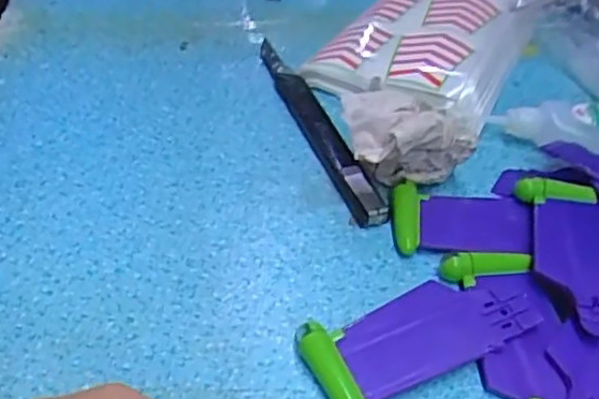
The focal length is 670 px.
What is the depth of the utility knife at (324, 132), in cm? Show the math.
Edge pixels: (266, 38), (380, 225)
True size across the line of sight ≈ 11.7 cm
Size in the image = √((380 − 266)² + (225 − 38)²) = 219 px
Depth = focal length × true size / size in the image = 670 × 11.7 / 219 = 35.8 cm
